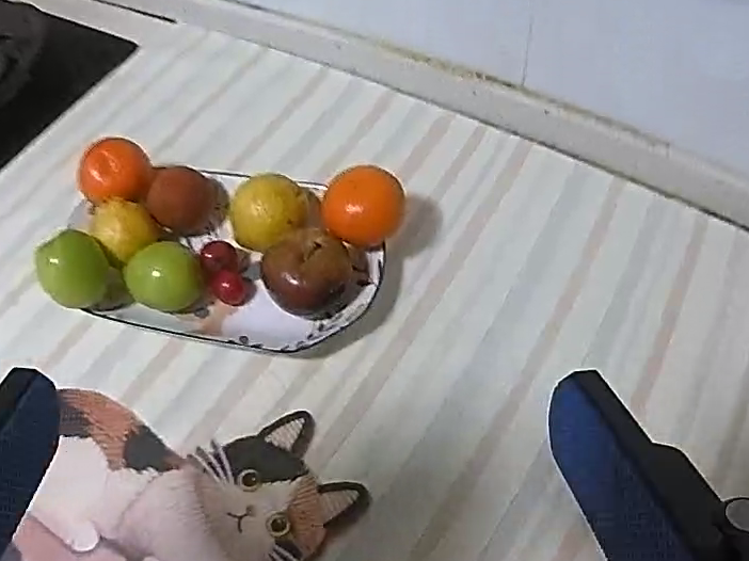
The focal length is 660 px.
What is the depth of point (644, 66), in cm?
47.3
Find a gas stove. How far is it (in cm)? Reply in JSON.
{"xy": [13, 64], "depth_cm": 74.9}
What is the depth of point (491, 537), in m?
0.375
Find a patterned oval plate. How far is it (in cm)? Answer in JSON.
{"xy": [255, 324], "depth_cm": 49.3}
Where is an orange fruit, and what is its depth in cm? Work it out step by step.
Pixel: (362, 198)
Edges: (325, 193), (402, 218)
Span in pixels = √((402 - 325)² + (218 - 193)²) = 81 px
True span ≈ 5.9 cm
Depth = focal length · true span / span in pixels = 660 · 5.9 / 81 = 48.1 cm
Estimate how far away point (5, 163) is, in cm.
66.1
